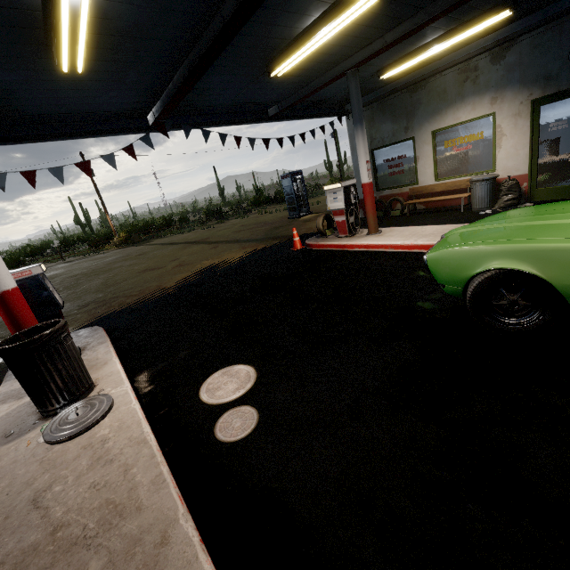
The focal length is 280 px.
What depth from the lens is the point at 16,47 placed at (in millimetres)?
3531

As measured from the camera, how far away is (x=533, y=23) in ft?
21.4

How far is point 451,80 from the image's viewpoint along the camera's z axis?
27.1 feet

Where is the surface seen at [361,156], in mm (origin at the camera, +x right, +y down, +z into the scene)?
(1928, -3258, 7215)

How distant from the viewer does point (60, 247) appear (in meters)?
38.4

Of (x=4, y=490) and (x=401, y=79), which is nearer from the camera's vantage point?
(x=4, y=490)

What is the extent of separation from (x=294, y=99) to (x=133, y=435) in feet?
28.4

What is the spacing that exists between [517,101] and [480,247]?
7.47 m

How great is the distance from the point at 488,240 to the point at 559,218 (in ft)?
2.38

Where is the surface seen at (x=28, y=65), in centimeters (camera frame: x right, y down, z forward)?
(-353, -302, 393)

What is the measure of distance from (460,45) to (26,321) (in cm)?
1103

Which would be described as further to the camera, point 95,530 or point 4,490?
point 4,490

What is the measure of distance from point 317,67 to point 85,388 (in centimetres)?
760

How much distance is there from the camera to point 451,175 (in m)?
9.23

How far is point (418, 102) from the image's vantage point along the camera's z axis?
9.13 metres

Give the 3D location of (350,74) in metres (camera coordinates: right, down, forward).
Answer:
(1.53, -4.91, 6.64)

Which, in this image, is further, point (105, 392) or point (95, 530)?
point (105, 392)

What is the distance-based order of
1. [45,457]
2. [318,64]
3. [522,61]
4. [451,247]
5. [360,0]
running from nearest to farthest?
[45,457]
[451,247]
[360,0]
[318,64]
[522,61]

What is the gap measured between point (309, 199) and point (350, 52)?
27.1m

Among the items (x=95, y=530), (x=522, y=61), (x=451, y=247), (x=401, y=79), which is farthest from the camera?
(x=401, y=79)

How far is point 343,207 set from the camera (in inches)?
307

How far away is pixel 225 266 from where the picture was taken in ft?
30.9

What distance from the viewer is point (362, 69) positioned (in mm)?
7430
